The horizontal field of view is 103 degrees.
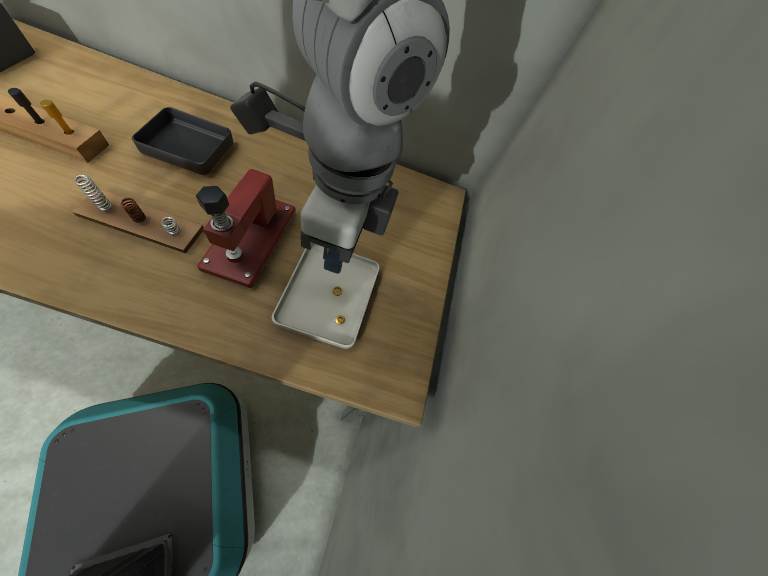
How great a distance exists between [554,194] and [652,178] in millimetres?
119

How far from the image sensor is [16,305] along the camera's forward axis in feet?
3.483

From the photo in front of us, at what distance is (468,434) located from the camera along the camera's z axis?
31.7cm

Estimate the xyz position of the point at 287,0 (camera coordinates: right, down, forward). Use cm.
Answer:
(-14.3, -42.6, 44.9)

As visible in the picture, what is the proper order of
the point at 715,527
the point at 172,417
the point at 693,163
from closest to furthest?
the point at 715,527 → the point at 693,163 → the point at 172,417

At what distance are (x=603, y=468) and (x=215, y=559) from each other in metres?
0.891

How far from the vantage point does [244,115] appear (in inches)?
9.23

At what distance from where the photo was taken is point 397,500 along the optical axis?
1.504 ft

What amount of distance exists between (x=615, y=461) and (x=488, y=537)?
132 millimetres

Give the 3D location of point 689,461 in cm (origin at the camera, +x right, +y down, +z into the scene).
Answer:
(12.9, 7.3, 12.7)

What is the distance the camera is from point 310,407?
1115 mm

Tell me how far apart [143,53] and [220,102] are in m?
0.163

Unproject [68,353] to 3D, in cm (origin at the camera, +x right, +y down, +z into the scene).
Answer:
(-107.4, 22.3, 103.1)

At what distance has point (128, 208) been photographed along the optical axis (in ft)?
1.393

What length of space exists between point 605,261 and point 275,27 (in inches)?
22.93

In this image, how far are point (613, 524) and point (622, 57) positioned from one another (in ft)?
1.207

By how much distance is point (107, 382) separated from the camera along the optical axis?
1.018m

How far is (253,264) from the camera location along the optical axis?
0.440 metres

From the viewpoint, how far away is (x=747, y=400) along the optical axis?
0.116 metres

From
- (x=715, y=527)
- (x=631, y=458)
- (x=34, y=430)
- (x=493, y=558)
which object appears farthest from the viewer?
(x=34, y=430)

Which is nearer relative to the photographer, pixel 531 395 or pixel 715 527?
pixel 715 527

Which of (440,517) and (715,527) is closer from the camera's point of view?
(715,527)

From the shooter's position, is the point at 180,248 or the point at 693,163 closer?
the point at 693,163
